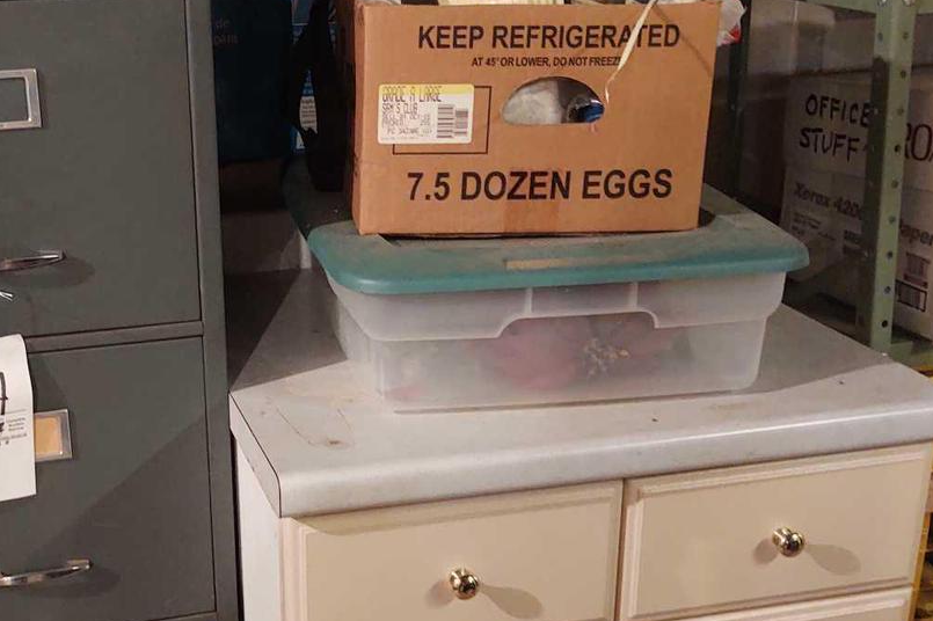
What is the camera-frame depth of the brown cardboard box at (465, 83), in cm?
132.1
